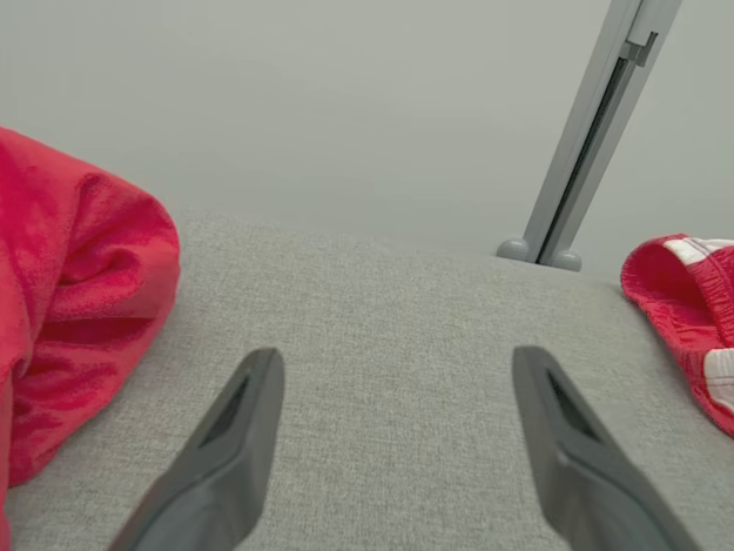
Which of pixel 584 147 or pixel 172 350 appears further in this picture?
pixel 584 147

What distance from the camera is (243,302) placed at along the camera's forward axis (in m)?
0.29

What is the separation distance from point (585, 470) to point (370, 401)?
0.17 metres

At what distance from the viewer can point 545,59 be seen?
0.62 meters

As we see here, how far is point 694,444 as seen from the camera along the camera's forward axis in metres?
0.25

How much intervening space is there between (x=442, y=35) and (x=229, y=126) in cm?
25.5

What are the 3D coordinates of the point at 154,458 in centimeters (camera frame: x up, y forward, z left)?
(-6.3, 20.0, 7.3)

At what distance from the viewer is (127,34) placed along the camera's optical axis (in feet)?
2.08

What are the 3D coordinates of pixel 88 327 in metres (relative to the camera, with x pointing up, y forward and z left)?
(-0.018, 0.204, 0.095)

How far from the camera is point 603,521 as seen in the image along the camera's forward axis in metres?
0.07

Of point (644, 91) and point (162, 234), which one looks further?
point (644, 91)

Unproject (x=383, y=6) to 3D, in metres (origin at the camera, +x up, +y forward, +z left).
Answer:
(0.270, 0.604, -0.017)

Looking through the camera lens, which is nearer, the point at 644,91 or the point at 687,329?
the point at 687,329

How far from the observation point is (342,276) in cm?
33.8

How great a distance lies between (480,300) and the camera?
338mm

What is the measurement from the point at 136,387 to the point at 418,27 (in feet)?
1.67

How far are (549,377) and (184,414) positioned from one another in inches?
6.45

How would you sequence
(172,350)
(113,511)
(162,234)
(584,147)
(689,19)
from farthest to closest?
(584,147) → (689,19) → (172,350) → (162,234) → (113,511)

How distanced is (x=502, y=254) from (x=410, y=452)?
22.02 inches

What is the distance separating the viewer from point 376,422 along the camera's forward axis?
0.756ft

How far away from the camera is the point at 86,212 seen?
19.3 cm

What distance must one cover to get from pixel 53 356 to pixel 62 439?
2.7cm

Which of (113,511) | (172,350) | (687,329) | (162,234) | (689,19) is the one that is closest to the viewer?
(113,511)
